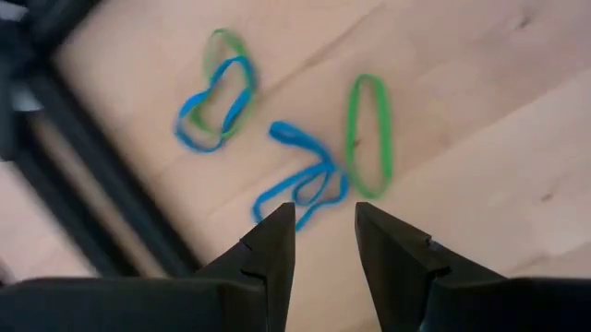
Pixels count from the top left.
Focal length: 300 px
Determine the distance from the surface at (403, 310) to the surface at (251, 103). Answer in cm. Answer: Approx. 15.5 centimetres.
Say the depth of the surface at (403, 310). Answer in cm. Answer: Approx. 7.0 centimetres.
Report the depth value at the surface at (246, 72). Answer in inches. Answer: Approx. 7.4 inches.
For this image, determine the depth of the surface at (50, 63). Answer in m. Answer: Approx. 0.212 metres.
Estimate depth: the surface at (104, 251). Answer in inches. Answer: Approx. 9.1 inches.
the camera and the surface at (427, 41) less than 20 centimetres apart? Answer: Yes.
